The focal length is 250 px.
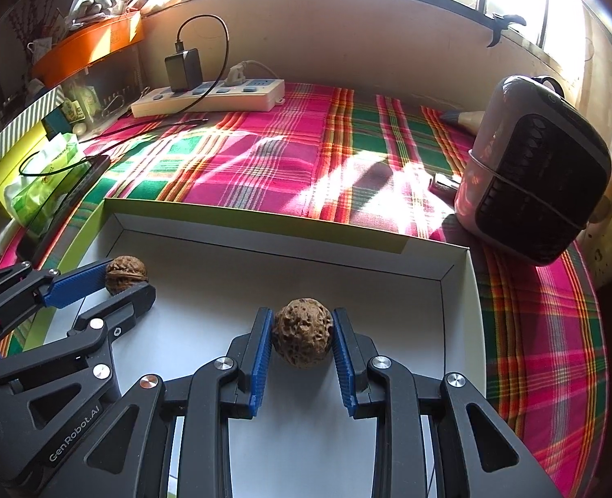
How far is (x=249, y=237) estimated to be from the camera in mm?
143

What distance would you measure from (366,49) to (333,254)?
389 mm

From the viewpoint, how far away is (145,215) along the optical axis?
0.143 metres

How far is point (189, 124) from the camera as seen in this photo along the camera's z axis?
267 mm

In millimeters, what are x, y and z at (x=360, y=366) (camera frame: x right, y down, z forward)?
(18, 39, 76)

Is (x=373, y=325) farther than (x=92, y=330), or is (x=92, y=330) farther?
(x=373, y=325)

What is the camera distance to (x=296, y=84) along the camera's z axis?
0.357 m

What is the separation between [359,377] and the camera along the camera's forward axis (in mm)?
71

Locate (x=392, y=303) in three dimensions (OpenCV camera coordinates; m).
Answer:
(0.049, 0.031, 0.134)

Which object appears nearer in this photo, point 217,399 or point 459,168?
point 217,399

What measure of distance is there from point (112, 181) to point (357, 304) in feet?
0.868

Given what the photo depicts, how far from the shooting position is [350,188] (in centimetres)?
19.3

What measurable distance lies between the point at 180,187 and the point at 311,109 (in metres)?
0.196

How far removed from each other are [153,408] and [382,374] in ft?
0.236

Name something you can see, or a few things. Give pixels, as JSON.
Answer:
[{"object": "small heater", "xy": [533, 174]}]

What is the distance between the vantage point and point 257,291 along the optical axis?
137mm

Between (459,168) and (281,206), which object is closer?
(281,206)

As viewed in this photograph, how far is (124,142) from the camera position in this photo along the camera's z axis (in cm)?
25.4
